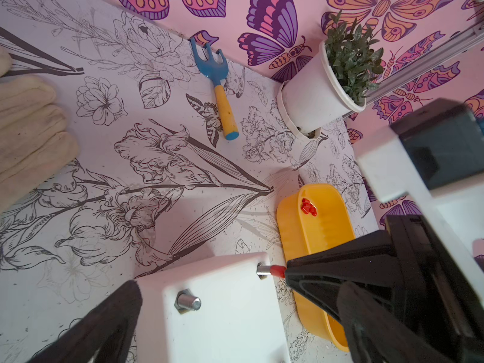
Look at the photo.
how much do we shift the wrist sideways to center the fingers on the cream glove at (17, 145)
21.1 centimetres to the left
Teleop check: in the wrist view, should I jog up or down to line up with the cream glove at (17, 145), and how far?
2.7 centimetres up
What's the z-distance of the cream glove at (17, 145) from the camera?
19.2 centimetres
